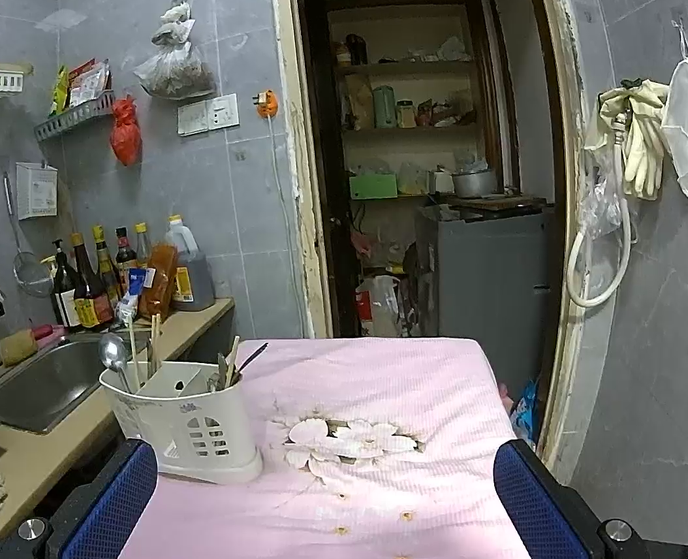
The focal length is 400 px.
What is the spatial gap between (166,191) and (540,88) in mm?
1452

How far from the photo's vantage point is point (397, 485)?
38.5cm

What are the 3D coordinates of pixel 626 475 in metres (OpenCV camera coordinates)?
(0.753, 0.476, 0.762)

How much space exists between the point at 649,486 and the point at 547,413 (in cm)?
47.3

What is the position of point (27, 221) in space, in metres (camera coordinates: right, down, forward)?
(-0.895, -0.199, 0.877)

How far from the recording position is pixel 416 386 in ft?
1.927

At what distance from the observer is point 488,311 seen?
1391 mm

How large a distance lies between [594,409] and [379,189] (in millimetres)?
1504

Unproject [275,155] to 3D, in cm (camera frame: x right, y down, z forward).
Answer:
(-16.9, -31.7, 97.3)

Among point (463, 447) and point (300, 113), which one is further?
point (300, 113)

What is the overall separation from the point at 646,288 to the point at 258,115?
103.7 centimetres

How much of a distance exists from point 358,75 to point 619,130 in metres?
1.700

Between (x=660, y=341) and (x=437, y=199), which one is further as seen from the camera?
(x=437, y=199)

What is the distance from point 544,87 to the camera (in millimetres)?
1335

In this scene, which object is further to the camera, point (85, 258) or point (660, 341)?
point (85, 258)

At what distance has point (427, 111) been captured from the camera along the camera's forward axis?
210.9 cm

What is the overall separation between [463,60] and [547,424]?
6.125 feet

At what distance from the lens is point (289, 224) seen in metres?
1.020

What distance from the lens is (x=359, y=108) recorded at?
6.917 ft

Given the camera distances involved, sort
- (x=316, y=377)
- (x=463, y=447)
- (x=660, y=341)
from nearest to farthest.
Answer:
(x=463, y=447), (x=316, y=377), (x=660, y=341)

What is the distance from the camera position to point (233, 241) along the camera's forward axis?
41.11 inches

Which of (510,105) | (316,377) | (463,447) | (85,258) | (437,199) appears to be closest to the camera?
(463,447)

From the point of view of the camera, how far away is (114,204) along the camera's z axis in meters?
1.050
